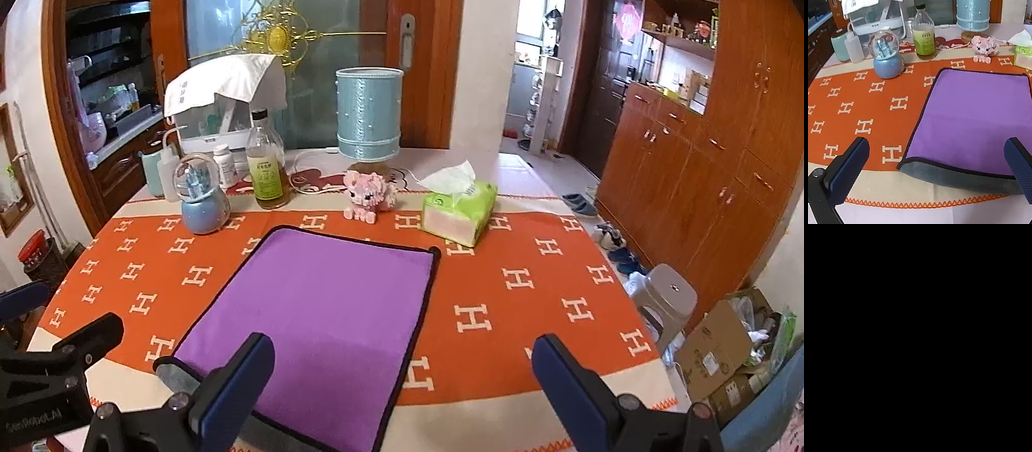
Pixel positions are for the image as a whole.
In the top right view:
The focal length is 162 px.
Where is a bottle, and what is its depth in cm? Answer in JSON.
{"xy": [925, 33], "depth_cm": 48.8}
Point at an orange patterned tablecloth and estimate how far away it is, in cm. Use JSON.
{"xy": [852, 109], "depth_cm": 42.7}
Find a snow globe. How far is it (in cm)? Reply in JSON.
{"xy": [887, 57], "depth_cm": 46.6}
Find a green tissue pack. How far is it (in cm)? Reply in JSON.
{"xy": [1029, 53], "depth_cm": 45.3}
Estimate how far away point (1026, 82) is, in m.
0.435
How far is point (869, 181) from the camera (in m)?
0.282
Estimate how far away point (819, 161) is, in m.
0.310
